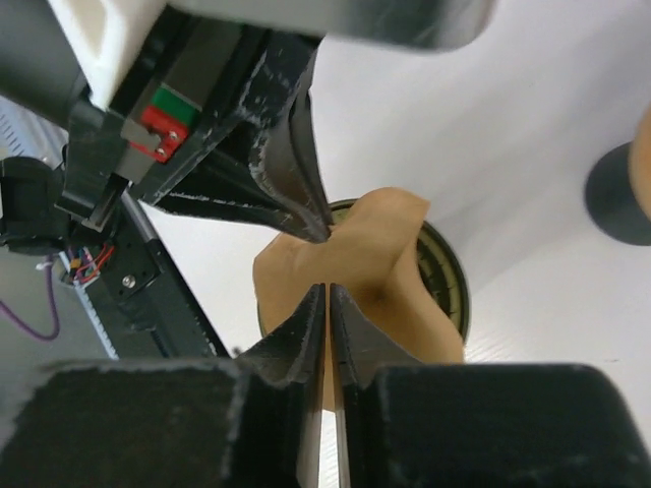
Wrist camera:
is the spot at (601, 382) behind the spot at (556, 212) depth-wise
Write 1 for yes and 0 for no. 0
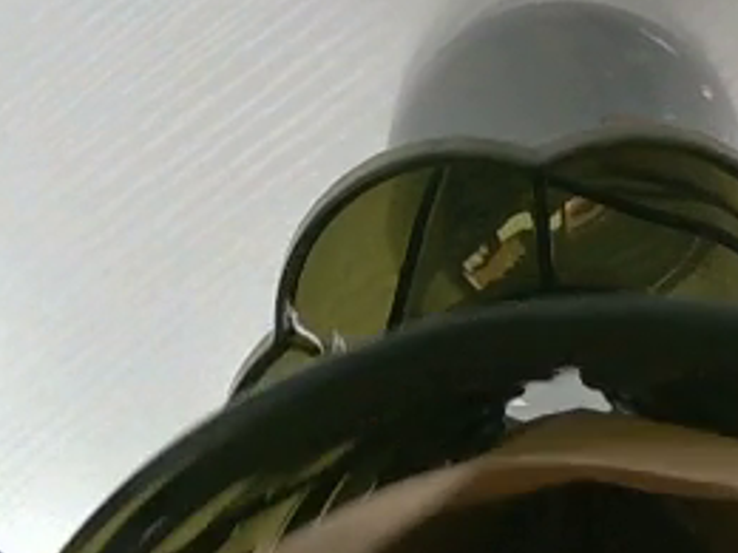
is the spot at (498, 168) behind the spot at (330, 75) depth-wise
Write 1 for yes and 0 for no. 0
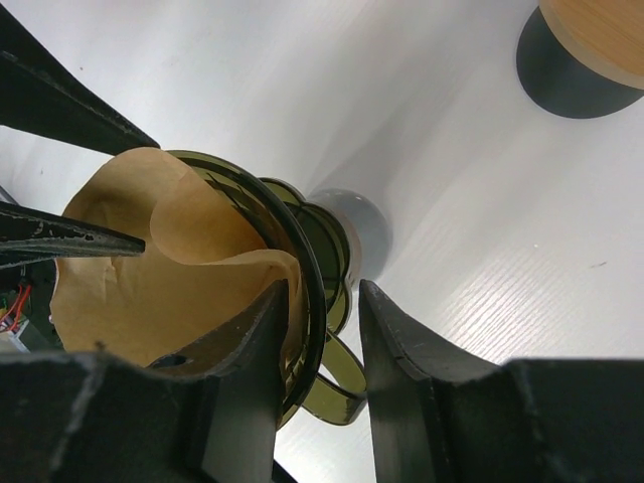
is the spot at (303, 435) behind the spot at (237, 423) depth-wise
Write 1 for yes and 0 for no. 1
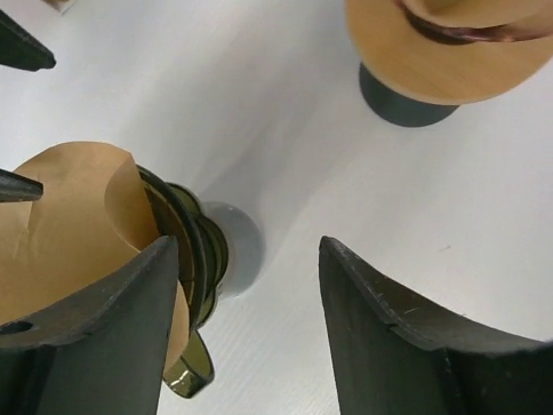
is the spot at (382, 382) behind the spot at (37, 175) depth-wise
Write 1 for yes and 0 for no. 0
